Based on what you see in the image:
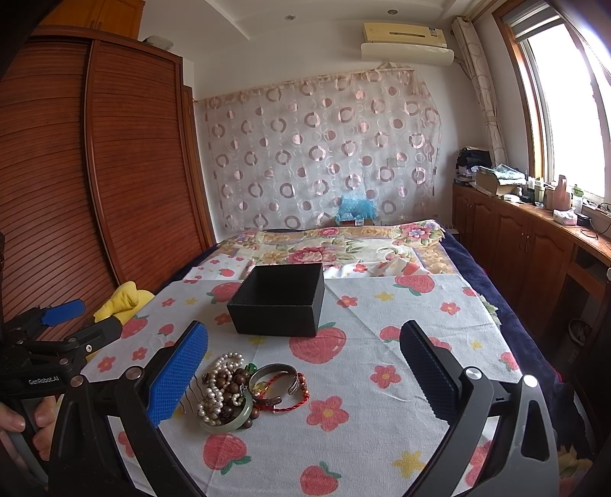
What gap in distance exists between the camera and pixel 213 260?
1218 millimetres

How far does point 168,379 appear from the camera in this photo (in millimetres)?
69

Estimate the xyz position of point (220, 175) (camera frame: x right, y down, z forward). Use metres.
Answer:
(-0.867, -0.852, 2.224)

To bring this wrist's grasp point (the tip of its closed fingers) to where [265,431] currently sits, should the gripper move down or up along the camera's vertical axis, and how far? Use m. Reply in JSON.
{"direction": "down", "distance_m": 0.145}

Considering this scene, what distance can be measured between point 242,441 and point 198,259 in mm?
1257

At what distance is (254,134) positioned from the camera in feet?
6.60

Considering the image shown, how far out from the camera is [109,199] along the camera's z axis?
725 millimetres

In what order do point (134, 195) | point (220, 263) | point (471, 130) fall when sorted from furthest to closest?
point (471, 130), point (220, 263), point (134, 195)

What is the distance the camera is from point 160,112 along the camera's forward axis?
957 mm

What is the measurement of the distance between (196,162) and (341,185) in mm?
1475

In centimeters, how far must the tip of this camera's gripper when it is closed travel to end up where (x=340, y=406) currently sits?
15.6

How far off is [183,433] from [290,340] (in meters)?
0.20

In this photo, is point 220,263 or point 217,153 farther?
point 217,153

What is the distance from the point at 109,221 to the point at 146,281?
1.155ft

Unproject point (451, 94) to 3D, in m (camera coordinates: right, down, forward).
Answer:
(1.409, -1.556, 1.504)

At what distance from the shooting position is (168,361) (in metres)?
0.07

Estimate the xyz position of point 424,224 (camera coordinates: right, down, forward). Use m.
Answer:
(0.764, -0.210, 1.347)

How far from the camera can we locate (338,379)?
0.25 m

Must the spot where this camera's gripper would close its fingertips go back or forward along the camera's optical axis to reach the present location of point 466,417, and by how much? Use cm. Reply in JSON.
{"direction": "back", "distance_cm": 8.8}

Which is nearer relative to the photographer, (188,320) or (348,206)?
(188,320)

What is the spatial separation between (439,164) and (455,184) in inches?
9.77

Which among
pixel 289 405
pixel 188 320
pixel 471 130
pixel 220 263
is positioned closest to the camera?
pixel 289 405

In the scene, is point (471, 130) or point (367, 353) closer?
point (367, 353)

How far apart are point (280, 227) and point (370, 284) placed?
6.541ft

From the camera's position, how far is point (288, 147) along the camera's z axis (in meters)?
2.03

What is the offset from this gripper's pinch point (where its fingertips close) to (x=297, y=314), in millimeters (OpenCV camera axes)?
(-11, 40, 181)

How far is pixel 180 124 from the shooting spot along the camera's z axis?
3.767 ft
